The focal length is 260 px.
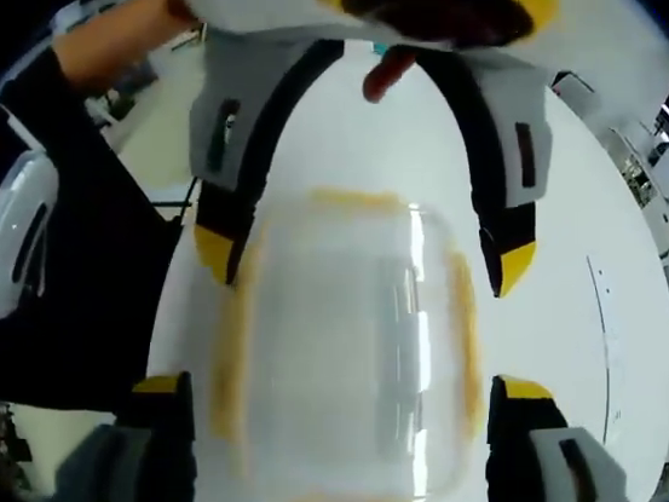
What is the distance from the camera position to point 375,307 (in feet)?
0.715

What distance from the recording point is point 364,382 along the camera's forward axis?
7.32 inches

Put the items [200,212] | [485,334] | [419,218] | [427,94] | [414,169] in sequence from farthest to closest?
[427,94] > [414,169] > [419,218] > [485,334] > [200,212]

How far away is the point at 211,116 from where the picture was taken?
0.240 ft

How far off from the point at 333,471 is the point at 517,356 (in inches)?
8.02

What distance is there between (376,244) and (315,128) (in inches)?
8.28

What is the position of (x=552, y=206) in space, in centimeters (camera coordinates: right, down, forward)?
(34.9, -8.0, 29.4)

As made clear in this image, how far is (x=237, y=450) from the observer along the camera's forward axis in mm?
152

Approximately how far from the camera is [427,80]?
0.473 m

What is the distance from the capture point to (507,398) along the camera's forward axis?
0.227ft

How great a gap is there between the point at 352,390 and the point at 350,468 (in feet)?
0.233

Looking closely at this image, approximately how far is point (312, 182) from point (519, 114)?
246 mm

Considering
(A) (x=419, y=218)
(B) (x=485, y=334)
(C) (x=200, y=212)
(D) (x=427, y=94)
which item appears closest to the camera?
(C) (x=200, y=212)

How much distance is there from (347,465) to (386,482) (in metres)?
0.038

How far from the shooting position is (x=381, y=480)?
0.465 ft

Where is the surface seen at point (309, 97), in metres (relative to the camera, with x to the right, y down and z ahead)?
(-0.046, -0.277, 0.397)

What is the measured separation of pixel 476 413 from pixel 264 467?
0.190 m

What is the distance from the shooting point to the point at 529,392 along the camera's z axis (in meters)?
0.069

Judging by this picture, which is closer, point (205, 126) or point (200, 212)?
point (205, 126)

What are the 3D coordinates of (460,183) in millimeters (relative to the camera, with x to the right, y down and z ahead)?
(164, -91, 298)

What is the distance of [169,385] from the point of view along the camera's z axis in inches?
3.10

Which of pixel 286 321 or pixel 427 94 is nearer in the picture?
pixel 286 321

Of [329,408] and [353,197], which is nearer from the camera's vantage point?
[329,408]
